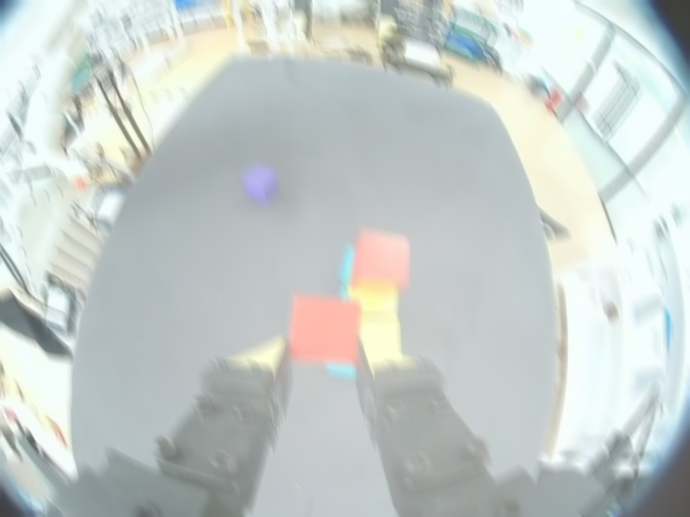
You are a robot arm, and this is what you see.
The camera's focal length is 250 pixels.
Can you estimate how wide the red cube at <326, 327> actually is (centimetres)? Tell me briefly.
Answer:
About 3.0 cm, judging by the image.
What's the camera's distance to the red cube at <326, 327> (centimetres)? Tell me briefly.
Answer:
Depth: 10.7 cm.
